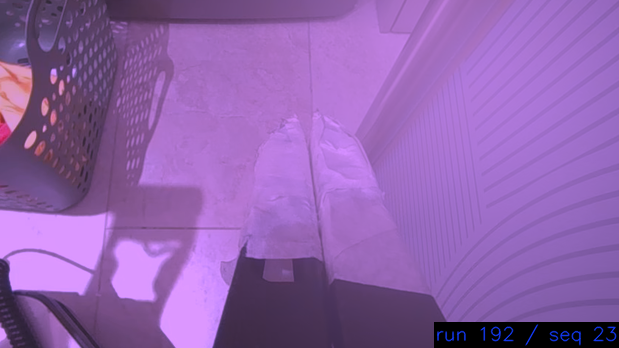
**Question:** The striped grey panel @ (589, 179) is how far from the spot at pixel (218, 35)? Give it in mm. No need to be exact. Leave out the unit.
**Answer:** 692

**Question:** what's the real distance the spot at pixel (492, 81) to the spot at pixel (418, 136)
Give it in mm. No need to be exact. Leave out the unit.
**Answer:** 138

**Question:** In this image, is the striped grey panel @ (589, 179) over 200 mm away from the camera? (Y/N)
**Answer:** Y

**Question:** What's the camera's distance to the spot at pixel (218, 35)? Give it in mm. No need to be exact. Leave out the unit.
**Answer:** 813

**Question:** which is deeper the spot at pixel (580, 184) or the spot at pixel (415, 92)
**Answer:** spot at pixel (415, 92)

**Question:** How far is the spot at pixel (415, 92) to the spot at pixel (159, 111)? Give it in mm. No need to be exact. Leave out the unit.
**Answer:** 493

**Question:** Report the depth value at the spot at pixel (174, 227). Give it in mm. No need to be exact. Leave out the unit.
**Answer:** 710

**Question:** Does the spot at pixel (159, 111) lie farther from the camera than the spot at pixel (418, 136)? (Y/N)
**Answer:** Y

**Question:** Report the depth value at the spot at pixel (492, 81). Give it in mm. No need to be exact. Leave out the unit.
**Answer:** 320

